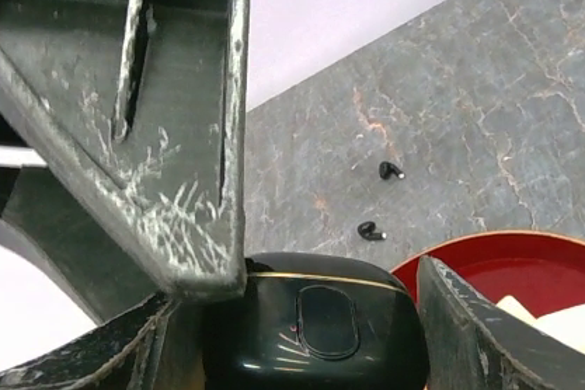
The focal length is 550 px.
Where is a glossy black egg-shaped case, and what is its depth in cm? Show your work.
Location: (320, 345)
Edge pixels: (204, 338), (424, 338)
Size in pixels = 424 - 204 = 220 px
Real size ≈ 5.1 cm
Distance = focal length · real size / size in pixels = 550 · 5.1 / 220 = 12.8 cm
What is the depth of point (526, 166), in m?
0.466
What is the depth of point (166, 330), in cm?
9.7
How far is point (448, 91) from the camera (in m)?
0.591
